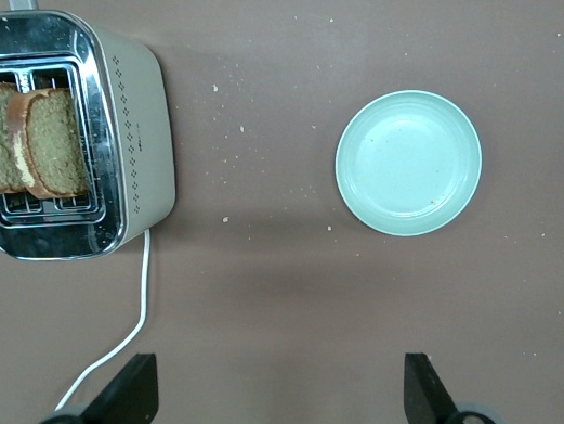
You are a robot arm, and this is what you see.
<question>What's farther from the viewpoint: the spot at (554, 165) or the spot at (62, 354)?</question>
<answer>the spot at (62, 354)</answer>
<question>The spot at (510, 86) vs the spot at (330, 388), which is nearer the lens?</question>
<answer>the spot at (510, 86)</answer>
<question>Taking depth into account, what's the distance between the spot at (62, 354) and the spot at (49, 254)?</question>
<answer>31.3 cm</answer>
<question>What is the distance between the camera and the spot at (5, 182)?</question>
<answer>42.4 cm</answer>
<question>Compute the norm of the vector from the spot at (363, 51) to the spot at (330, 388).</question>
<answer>50.8 cm</answer>
